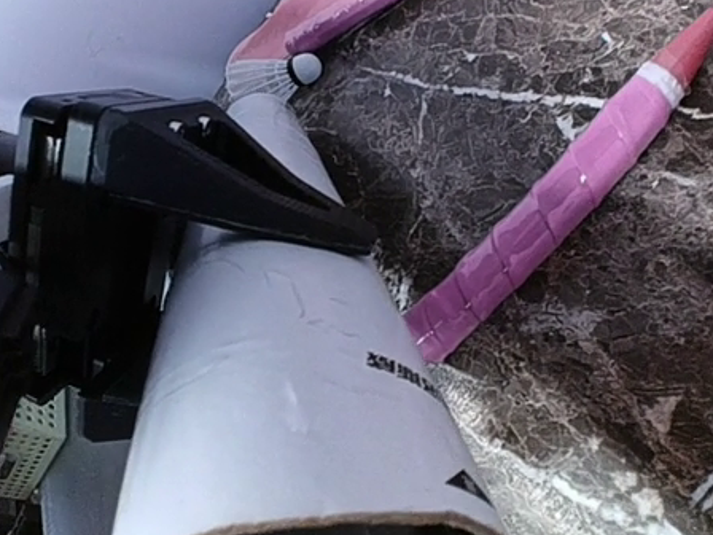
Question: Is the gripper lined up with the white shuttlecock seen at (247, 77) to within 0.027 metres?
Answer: No.

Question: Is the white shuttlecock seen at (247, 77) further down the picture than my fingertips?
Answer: No.

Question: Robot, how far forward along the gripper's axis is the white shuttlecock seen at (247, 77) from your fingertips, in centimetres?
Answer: Roughly 41.7 centimetres ahead of the tips.

